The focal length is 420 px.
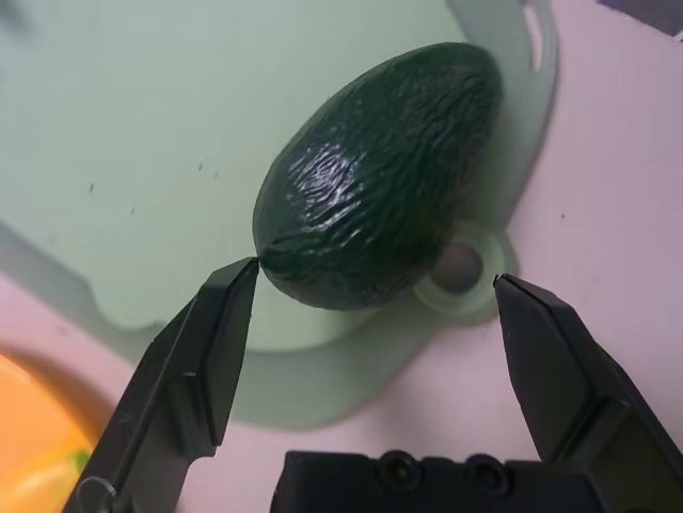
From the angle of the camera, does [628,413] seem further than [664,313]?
No

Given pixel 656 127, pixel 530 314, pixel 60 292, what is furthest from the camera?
pixel 60 292

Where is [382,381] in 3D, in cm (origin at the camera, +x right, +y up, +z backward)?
(1.7, -5.1, -17.8)

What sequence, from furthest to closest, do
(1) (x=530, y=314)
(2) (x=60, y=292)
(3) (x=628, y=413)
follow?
(2) (x=60, y=292)
(1) (x=530, y=314)
(3) (x=628, y=413)

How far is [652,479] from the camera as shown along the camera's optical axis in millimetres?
69

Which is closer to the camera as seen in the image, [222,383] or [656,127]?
[222,383]

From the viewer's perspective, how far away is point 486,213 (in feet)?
0.534

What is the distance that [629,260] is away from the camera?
15.4 centimetres

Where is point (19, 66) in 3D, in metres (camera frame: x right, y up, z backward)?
(-0.149, 0.089, -0.195)

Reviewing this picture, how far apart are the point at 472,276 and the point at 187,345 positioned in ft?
0.378

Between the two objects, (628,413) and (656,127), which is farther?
(656,127)

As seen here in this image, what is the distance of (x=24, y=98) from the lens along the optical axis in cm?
19.6

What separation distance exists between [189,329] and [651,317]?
0.526ft

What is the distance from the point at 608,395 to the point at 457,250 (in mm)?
92

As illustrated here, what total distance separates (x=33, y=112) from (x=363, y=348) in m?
0.187

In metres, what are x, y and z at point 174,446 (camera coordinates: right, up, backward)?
(-0.032, -0.036, -0.080)

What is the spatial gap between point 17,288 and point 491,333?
0.232 metres

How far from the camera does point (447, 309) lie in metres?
0.168

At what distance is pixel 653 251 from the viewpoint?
152mm

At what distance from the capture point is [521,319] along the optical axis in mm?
108

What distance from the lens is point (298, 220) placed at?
4.50 inches

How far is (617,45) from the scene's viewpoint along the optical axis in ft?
0.475

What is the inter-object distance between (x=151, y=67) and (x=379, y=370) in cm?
16.2
